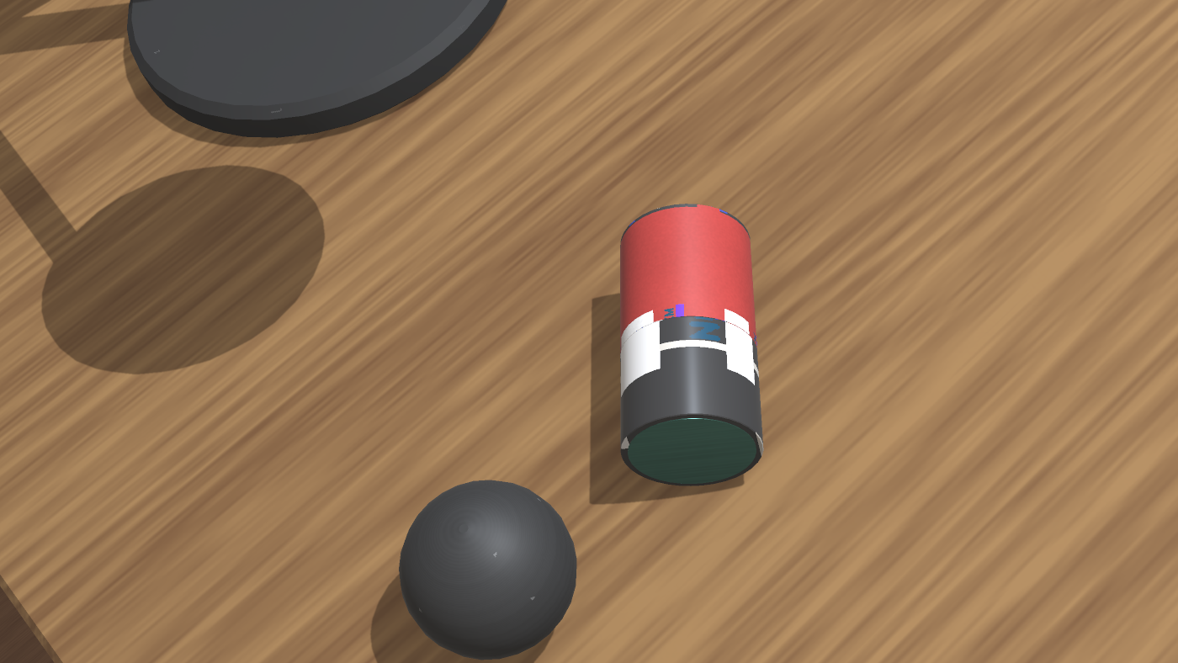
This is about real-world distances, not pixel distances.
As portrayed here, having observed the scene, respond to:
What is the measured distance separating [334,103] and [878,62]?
158 millimetres

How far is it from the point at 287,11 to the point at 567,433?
0.180m

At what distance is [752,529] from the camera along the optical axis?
1.167ft

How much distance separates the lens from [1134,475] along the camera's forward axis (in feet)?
1.125

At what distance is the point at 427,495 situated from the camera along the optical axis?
380 millimetres

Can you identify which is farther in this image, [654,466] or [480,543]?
[654,466]

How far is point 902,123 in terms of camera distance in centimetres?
41.5

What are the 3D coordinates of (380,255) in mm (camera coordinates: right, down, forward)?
(-59, -21, 429)

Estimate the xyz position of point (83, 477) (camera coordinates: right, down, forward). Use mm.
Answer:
(-135, 39, 407)

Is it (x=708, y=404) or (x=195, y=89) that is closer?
(x=708, y=404)

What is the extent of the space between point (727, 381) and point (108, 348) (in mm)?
188

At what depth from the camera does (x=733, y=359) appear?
13.78 inches

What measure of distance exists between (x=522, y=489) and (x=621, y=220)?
104 mm

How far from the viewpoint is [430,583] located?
0.326 meters

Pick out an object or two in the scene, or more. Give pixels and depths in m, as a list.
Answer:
- ball (488, 570): 0.322 m

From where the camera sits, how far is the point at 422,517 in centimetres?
33.5

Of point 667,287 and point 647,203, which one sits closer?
point 667,287

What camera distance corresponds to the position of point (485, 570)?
0.322 m
